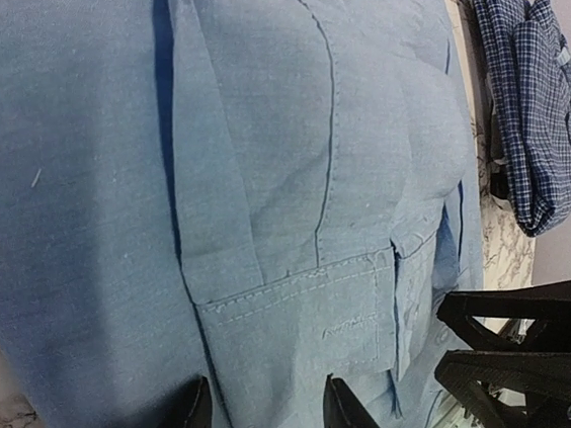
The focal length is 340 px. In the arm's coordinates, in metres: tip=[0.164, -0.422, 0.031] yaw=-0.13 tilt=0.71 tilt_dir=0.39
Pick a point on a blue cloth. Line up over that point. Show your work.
Blue cloth: at (524, 44)
Where the gripper would land: (254, 386)
Offset right in the picture ~ 0.207 m
Offset up in the picture ~ 0.164 m
Picture right, in the arm's axes = (cos(yaw), sin(yaw)) = (cos(-0.13), sin(-0.13)) = (0.992, -0.130)
Picture up, in the arm's axes = (-sin(yaw), cos(yaw)) = (0.130, 0.992)
Move = offset right * picture right + offset up * picture up = 0.207 * (0.992, -0.130) + 0.164 * (0.130, 0.992) = (0.227, 0.136) m
Target = tip + move = (0.164, -0.422) + (0.227, 0.136) = (0.391, -0.286) m
Distance to move = sqrt(0.227**2 + 0.136**2) = 0.265 m
Lined up already (within 0.02 m)? 0.265 >= 0.02, so no
